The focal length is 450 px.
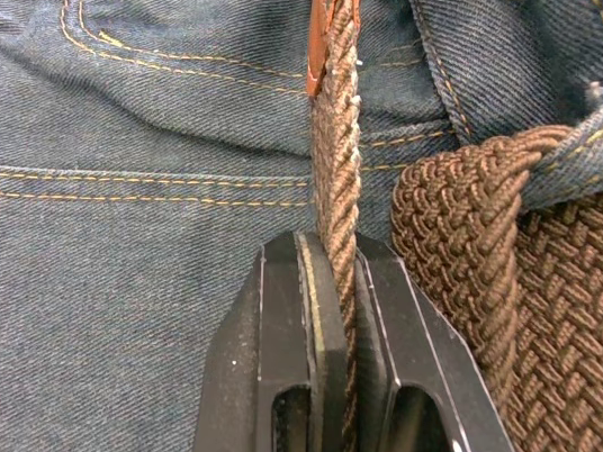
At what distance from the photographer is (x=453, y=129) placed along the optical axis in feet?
0.358

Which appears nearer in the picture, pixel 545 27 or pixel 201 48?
pixel 545 27

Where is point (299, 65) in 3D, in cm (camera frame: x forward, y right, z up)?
(12.4, -0.1, 4.5)

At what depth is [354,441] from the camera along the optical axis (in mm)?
68

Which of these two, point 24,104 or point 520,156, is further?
point 24,104

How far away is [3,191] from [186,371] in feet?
0.236

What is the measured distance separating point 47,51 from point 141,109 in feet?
0.131

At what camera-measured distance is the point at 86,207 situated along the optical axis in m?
0.113

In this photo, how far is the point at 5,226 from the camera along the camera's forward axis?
0.111 metres

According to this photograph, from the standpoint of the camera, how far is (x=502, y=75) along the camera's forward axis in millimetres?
102

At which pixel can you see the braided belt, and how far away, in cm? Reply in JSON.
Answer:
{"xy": [336, 154], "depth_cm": 7.3}

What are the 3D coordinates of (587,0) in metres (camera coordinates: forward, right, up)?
(0.087, 0.056, 0.044)

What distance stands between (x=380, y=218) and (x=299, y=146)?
1.09 inches

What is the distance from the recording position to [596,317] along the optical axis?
0.080 m

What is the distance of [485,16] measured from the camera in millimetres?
105

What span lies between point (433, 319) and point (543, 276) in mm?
36

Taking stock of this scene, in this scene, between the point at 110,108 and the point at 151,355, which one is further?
the point at 110,108

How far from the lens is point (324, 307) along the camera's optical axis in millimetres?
66
